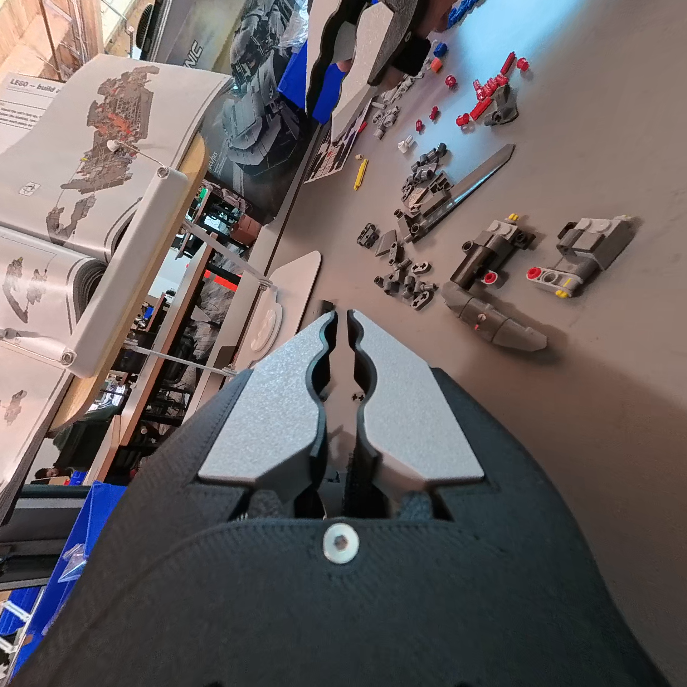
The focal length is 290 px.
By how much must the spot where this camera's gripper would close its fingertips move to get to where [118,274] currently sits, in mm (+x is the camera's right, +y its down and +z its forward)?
(-201, -46, 106)

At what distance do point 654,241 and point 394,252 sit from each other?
150 mm

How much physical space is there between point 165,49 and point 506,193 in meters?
0.97

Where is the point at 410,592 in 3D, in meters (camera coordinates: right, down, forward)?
(0.010, 0.038, 0.044)

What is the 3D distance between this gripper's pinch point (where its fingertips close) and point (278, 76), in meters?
0.67

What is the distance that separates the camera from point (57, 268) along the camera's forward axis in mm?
244

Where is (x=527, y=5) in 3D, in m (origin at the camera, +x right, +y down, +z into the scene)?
(0.149, -0.273, 0.233)

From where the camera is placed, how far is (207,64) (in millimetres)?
504

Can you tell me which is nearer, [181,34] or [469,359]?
[469,359]

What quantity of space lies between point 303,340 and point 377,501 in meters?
0.12

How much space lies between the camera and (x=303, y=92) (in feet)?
1.74

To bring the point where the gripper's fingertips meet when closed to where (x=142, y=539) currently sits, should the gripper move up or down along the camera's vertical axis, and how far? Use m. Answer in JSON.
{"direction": "down", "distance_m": 0.052}

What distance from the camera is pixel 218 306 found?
4.60 meters

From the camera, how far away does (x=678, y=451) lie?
0.09 meters

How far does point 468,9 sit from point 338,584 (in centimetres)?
48.3

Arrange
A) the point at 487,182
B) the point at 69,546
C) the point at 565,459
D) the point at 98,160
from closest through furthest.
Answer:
the point at 565,459
the point at 487,182
the point at 98,160
the point at 69,546

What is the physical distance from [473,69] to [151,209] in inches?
12.55

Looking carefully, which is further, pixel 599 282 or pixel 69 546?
pixel 69 546

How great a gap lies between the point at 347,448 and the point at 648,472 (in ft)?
0.50

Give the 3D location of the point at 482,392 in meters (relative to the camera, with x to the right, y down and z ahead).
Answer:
(0.071, 0.025, 0.148)

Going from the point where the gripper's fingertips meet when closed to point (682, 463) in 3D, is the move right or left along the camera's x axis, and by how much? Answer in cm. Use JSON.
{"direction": "right", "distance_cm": 10.8}

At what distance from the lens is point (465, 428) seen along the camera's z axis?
0.07 meters

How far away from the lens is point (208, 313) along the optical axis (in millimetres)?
4875

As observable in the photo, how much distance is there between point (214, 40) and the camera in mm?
502

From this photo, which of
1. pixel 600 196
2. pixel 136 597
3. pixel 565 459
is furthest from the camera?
pixel 600 196

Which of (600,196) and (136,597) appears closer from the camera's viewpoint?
(136,597)

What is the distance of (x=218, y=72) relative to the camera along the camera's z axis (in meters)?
0.51
